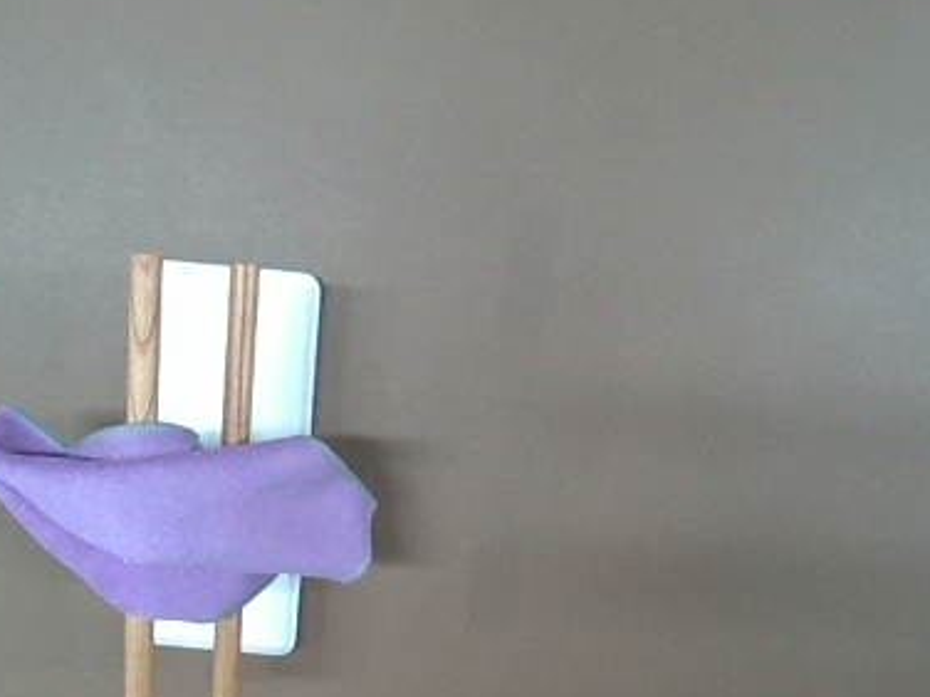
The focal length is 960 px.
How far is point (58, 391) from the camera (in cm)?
59.2
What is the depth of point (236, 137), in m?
0.566
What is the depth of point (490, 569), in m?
0.612
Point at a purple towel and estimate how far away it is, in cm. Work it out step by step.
Location: (174, 525)
Edges: (5, 505), (369, 540)
Span in pixels = sqrt((369 - 5)**2 + (540 - 505)**2) = 366 px
Physical span ~ 18.5 cm
Depth = focal length * physical span / span in pixels = 960 * 18.5 / 366 = 48.5 cm
